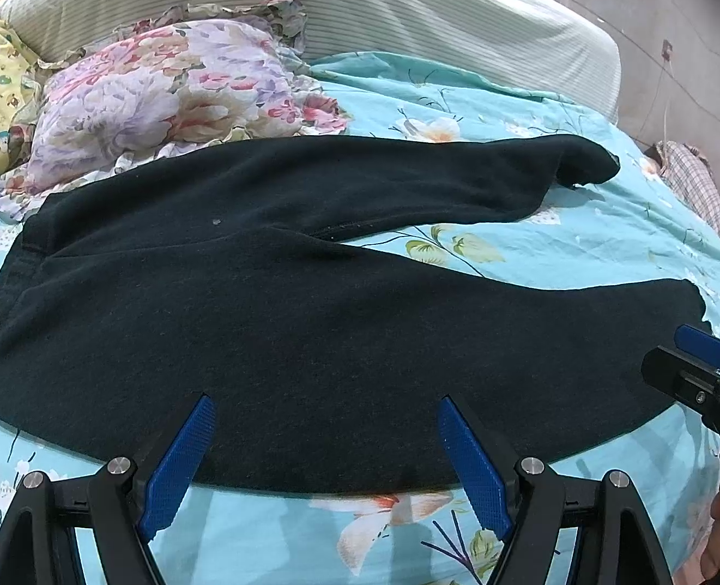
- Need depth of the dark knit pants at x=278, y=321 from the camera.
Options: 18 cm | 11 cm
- 18 cm
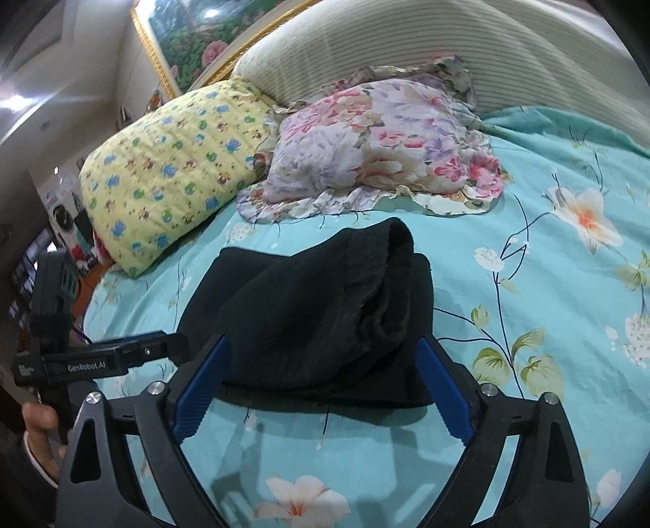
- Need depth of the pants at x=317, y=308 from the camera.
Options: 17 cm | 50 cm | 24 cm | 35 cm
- 17 cm
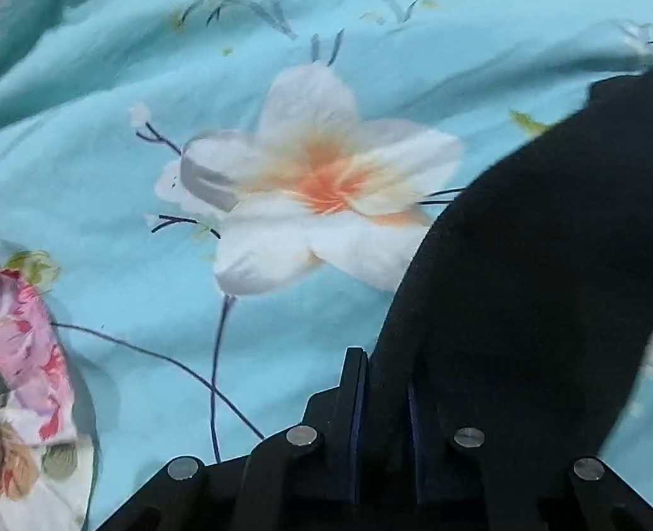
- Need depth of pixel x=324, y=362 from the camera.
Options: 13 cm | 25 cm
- 13 cm
